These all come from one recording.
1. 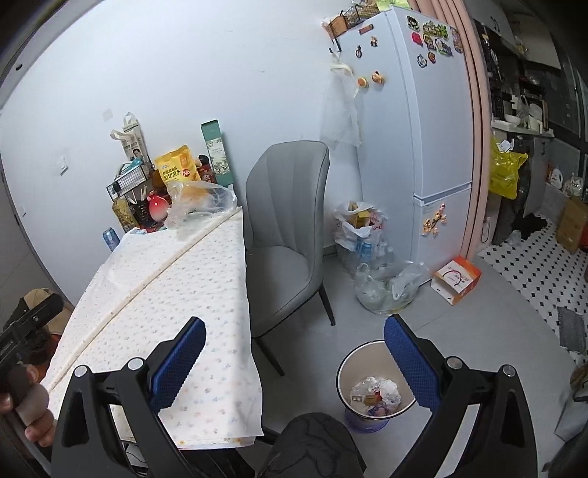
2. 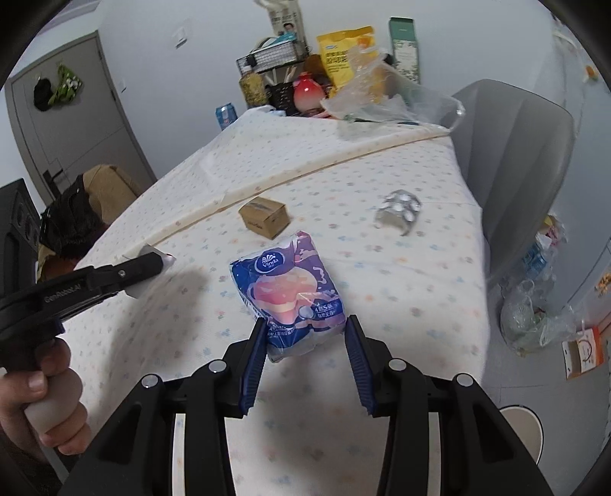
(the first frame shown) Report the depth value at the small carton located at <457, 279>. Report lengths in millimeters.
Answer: 1010
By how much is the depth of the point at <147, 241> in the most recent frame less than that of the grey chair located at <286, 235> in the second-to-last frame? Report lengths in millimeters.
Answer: 733
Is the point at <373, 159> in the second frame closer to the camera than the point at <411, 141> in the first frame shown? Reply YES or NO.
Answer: YES
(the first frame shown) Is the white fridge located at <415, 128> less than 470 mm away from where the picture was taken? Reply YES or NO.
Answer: NO
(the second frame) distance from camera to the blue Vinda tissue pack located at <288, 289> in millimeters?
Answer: 128
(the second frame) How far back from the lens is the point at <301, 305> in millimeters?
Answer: 121
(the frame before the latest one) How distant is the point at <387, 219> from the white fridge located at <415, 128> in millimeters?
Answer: 584
